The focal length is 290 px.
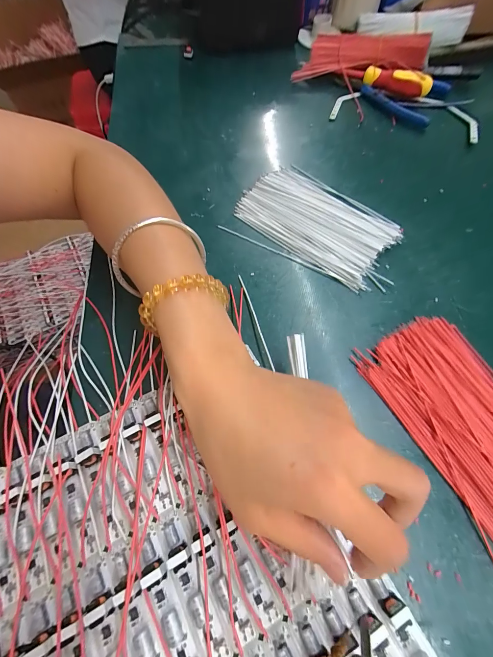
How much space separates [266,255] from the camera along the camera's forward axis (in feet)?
0.885

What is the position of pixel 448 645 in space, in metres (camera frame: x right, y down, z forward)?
(0.105, 0.165, 0.152)

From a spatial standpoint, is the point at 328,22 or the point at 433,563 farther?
the point at 328,22

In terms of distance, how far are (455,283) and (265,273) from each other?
162 millimetres

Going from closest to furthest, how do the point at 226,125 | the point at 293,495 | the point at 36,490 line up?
the point at 293,495, the point at 36,490, the point at 226,125

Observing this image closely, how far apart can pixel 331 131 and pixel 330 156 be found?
0.039 m

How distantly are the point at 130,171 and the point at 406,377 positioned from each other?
25.5cm

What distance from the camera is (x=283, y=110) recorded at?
1.179ft

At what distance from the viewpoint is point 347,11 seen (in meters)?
0.364

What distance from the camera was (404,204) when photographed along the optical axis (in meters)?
0.294

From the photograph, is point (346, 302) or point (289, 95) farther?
point (289, 95)

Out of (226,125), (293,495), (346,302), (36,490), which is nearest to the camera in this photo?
(293,495)

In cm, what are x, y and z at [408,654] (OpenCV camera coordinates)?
(8.3, 16.6, 14.9)

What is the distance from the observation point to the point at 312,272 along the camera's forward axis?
10.33 inches

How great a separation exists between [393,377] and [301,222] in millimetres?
163

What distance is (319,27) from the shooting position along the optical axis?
37.2 centimetres

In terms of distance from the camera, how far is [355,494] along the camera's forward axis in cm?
11.6

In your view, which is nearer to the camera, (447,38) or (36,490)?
(36,490)

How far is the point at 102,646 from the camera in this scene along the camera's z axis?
0.498ft

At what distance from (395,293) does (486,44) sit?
38.3 centimetres

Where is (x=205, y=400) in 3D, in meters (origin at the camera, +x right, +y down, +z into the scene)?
(-0.020, 0.036, 0.145)

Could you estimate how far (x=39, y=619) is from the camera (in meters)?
0.153

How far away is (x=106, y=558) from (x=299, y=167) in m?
0.369
